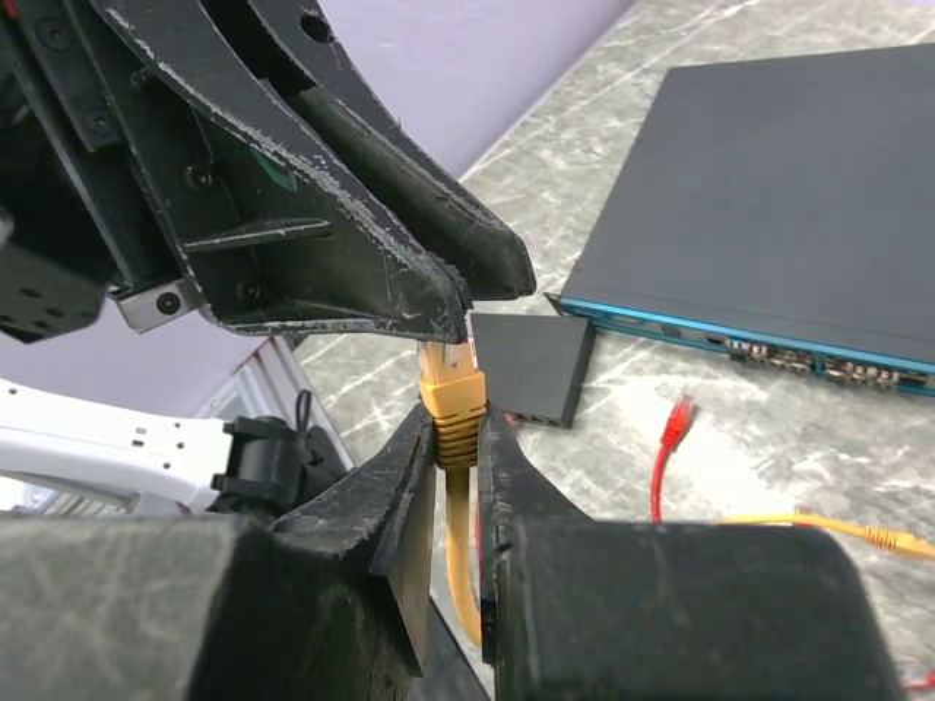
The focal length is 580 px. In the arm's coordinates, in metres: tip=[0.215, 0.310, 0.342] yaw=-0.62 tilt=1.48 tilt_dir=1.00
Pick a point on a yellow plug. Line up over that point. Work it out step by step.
Yellow plug: at (450, 392)
Where the gripper would land: (711, 612)
Error right in the image ≈ 0.009 m (measured in the arm's xy plane; from this camera angle, the point appears left of the landing spot)
Error up in the image ≈ -0.004 m
Image right, in the arm's axes = (cos(yaw), sin(yaw)) = (cos(-0.62), sin(-0.62)) = (0.814, -0.581)
Image up, in the arm's axes = (-sin(yaw), cos(yaw)) = (0.581, 0.814)
Move = error right × image right + error up × image up = 0.009 × (0.814, -0.581) + (-0.004) × (0.581, 0.814) = (0.005, -0.008) m
Target = tip + move = (0.215, 0.310) + (0.005, -0.008) = (0.220, 0.302) m
Distance to move = √(0.005² + (-0.008)²) = 0.009 m
Lined up before moving (within 0.02 m)? 0.009 < 0.02, so yes
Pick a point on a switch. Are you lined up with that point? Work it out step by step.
Switch: at (775, 190)
Where the gripper would land: (711, 612)
Error right in the image ≈ 0.125 m
Error up in the image ≈ 0.300 m
Image right, in the arm's axes = (cos(yaw), sin(yaw)) = (cos(-0.62), sin(-0.62)) = (0.814, -0.581)
Image up, in the arm's axes = (-sin(yaw), cos(yaw)) = (0.581, 0.814)
Move = error right × image right + error up × image up = 0.125 × (0.814, -0.581) + 0.300 × (0.581, 0.814) = (0.276, 0.172) m
Target = tip + move = (0.215, 0.310) + (0.276, 0.172) = (0.491, 0.482) m
Distance to move = √(0.276² + 0.172²) = 0.325 m
Lined up (within 0.02 m)? 0.325 ≥ 0.02, so no
